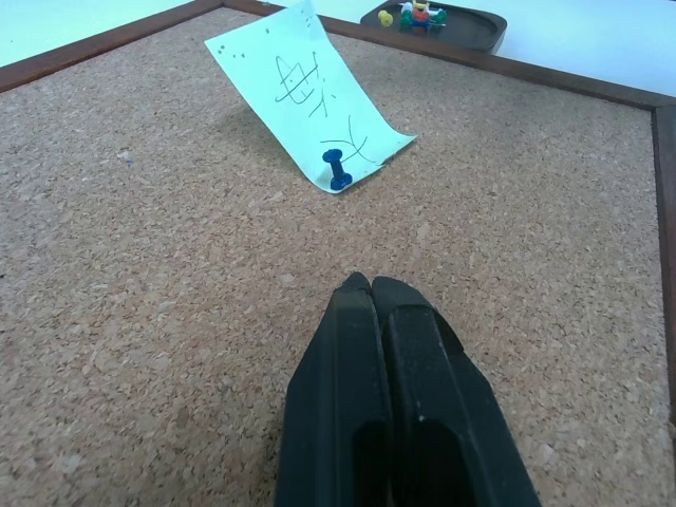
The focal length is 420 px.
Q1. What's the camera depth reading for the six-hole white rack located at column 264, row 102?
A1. Not visible.

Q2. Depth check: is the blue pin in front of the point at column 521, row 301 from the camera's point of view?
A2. No.

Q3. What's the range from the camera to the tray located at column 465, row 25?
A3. 10.9 inches.

